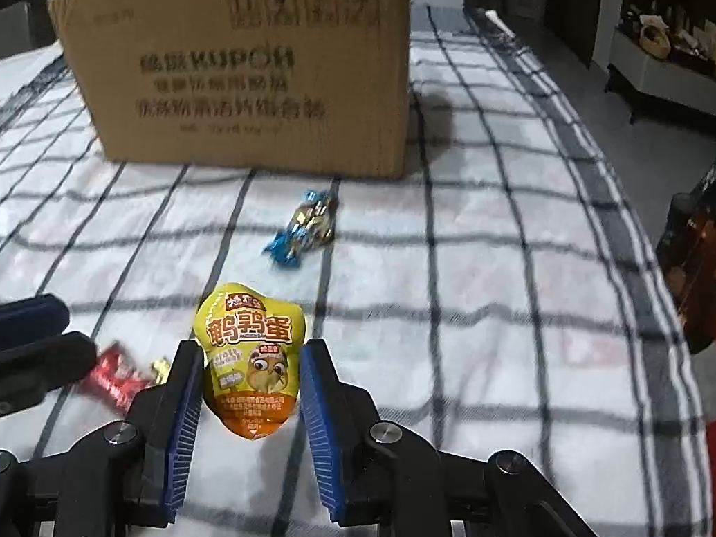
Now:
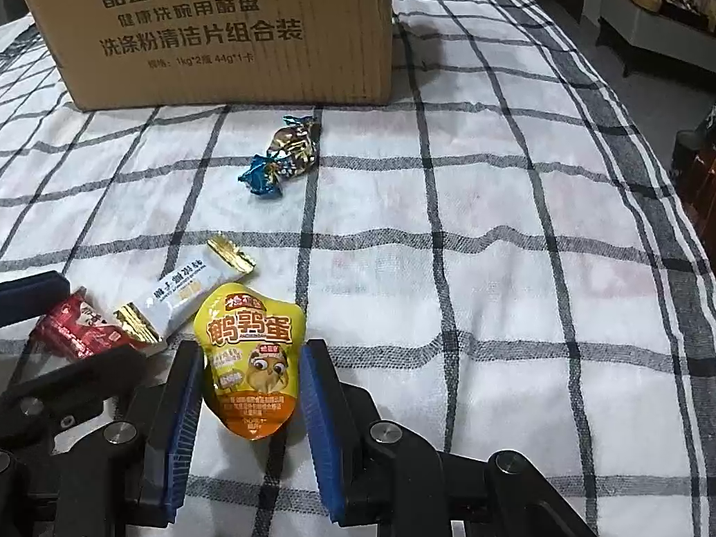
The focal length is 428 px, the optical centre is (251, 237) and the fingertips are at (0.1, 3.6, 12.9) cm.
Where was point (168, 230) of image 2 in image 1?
[197, 291]
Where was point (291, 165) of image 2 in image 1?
[309, 239]
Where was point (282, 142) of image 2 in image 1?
[302, 217]
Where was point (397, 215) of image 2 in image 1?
[401, 290]
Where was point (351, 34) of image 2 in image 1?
[370, 117]
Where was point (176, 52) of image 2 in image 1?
[207, 120]
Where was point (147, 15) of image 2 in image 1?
[182, 84]
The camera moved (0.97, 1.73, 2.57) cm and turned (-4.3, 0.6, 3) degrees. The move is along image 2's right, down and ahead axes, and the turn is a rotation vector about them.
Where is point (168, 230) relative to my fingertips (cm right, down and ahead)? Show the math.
In image 1: (197, 291)
Lens distortion: small
Corrected for the turn = (197, 291) rotated by (4.3, -0.6, -3) degrees = (195, 262)
Disparity in y = 262 - 230 = 32 px
Pixels from centre = 262 - 237 = 25 px
Depth = (focal length × move down - pixels from centre × move ahead) / disparity = (428 × 1.73 - 25 × 2.57) / 32 = (740.44 - 64.25) / 32 = 676.19 / 32 = 21.1 cm
Right of the camera = (x - centre x) × depth / focal length = (168 - 251) × 21.1 / 428 = -4.1 cm
Down from the camera = (y - centre y) × depth / focal length = (230 - 237) × 21.1 / 428 = -0.3 cm
Offset = (right, down, depth) - fingertips = (-4.1, -0.3, 21.1) - (0.1, 3.6, 12.9) = (-4.2, -3.9, 8.2) cm
Between the fingers? no
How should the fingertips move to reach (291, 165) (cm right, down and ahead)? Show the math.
In image 1: (309, 239)
Lens distortion: small
Corrected for the turn = (309, 239) rotated by (4.3, -0.6, -3) degrees = (304, 204)
Disparity in y = 204 - 165 = 39 px
Pixels from centre = 204 - 237 = -33 px
Depth = (focal length × move down - pixels from centre × move ahead) / disparity = (428 × 1.73 - (-33) × 2.57) / 39 = (740.44 - (-84.81)) / 39 = 825.25 / 39 = 21.2 cm
Right of the camera = (x - centre x) × depth / focal length = (291 - 251) × 21.2 / 428 = 2.0 cm
Down from the camera = (y - centre y) × depth / focal length = (165 - 237) × 21.2 / 428 = -3.6 cm
Offset = (right, down, depth) - fingertips = (2.0, -3.6, 21.2) - (0.1, 3.6, 12.9) = (1.9, -7.2, 8.3) cm
Between the fingers? no
